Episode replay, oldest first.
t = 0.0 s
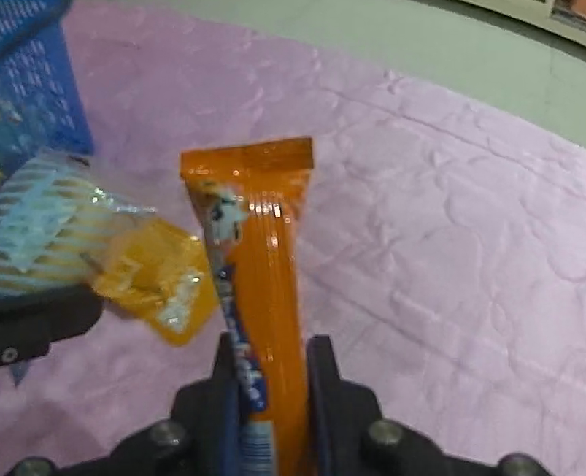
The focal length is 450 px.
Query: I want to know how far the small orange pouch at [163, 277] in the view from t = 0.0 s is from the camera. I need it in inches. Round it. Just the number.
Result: 9
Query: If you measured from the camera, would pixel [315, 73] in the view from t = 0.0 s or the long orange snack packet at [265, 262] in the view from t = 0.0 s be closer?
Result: long orange snack packet at [265, 262] in the view from t = 0.0 s
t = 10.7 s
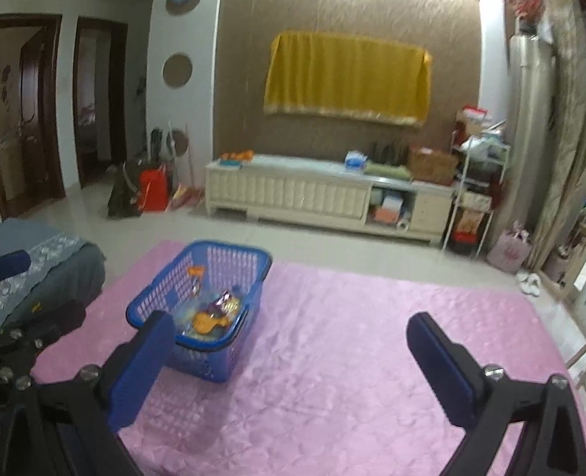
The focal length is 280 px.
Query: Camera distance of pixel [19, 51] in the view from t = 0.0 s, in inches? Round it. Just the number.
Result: 7
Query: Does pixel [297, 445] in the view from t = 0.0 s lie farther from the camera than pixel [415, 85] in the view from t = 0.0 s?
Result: No.
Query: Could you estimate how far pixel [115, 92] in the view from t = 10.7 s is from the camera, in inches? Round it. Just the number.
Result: 100
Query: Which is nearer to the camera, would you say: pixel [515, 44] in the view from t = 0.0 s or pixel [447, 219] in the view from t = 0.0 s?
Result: pixel [447, 219] in the view from t = 0.0 s
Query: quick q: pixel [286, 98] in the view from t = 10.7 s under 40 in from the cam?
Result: No.
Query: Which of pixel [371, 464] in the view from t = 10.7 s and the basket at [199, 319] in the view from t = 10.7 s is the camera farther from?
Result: basket at [199, 319] in the view from t = 10.7 s
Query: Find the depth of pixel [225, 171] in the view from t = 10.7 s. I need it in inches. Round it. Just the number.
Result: 68
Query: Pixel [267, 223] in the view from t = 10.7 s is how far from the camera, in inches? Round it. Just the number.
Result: 72
